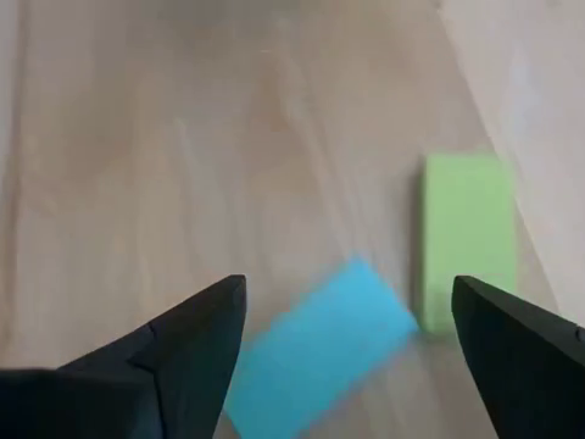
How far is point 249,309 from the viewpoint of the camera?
0.138m

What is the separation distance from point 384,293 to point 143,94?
13.1 cm

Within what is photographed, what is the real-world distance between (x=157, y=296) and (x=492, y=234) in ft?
0.382

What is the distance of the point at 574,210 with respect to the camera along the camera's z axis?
139 millimetres

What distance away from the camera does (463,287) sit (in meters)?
0.096

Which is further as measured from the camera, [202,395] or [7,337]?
[7,337]

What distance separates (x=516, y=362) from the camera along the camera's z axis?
2.96 inches

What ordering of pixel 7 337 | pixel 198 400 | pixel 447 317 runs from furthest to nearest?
pixel 7 337, pixel 447 317, pixel 198 400

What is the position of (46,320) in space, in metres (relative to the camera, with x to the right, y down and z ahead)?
(-0.087, 0.036, 0.144)

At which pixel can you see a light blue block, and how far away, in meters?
[316,355], 0.118 meters

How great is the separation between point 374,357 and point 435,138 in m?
0.088

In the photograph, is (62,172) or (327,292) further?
(62,172)

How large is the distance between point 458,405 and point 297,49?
15.2cm

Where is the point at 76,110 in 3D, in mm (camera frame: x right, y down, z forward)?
(-93, -47, 174)

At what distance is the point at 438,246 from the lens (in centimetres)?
12.5

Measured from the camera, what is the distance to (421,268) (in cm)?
12.8

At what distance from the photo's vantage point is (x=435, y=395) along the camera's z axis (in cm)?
12.3

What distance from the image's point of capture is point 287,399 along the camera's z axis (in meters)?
0.115
